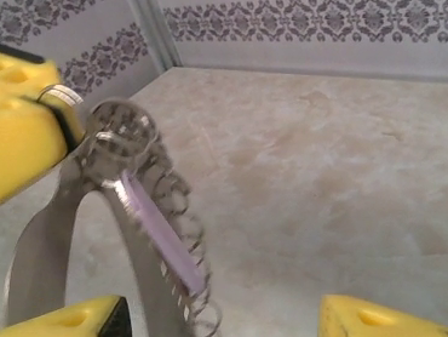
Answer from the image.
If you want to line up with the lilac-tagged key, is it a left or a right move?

Left

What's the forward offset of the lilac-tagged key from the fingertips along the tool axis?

About 4.2 centimeters

